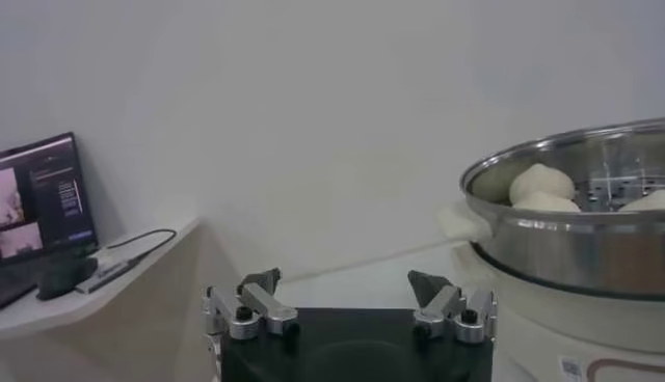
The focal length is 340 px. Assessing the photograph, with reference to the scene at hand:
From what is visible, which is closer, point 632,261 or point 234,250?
point 632,261

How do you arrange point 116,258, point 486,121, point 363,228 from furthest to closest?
point 363,228, point 486,121, point 116,258

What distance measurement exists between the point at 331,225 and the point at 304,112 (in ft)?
0.800

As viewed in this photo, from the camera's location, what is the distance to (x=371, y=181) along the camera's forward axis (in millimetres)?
707

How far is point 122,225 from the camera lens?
776 mm

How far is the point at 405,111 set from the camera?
66.5 cm

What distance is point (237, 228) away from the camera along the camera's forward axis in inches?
29.96

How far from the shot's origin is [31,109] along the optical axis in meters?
0.724

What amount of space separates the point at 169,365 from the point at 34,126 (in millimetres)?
654

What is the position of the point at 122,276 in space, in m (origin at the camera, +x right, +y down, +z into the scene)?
(-0.310, 0.123, 0.496)

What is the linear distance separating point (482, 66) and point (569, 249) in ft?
1.488

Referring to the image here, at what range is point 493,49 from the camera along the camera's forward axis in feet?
2.041

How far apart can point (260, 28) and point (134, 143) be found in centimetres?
36.3

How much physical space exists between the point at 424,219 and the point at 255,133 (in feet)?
1.295

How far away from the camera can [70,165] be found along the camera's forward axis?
725 mm

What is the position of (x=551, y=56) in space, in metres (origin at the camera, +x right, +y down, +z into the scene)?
(0.395, -0.247, 0.616)

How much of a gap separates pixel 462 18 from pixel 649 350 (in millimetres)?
556

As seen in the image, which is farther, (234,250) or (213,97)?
(234,250)

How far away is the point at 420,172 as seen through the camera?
69.4 cm

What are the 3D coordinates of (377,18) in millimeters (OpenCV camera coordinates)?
(80, -321, 626)

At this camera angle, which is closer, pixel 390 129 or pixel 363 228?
pixel 390 129

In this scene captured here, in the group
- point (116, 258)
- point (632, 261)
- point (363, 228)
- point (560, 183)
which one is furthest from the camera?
point (363, 228)

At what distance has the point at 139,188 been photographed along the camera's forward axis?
2.469 ft
